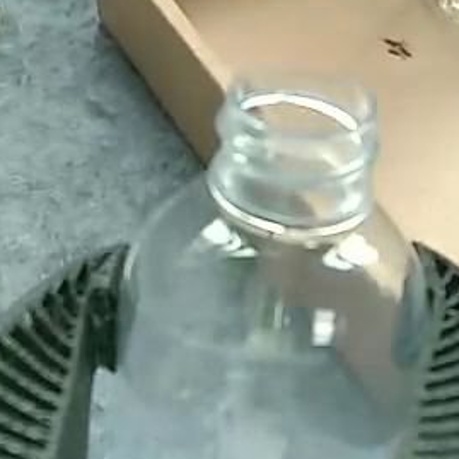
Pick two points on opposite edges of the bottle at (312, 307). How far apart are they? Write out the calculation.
Physical size ≈ 4.3 cm
Endpoints: (121, 294), (426, 315)
Size in pixels = √((426 - 121)² + (315 - 294)²) = 306 px
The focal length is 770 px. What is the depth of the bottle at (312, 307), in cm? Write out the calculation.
Distance from the camera = focal length × physical size / size in pixels = 770 × 4.3 / 306 = 10.8 cm
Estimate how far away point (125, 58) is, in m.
0.25
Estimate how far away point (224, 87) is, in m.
0.19
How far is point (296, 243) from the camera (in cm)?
10.0
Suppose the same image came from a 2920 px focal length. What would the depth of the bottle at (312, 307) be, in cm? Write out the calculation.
Distance from the camera = focal length × physical size / size in pixels = 2920 × 4.3 / 306 = 41.0 cm
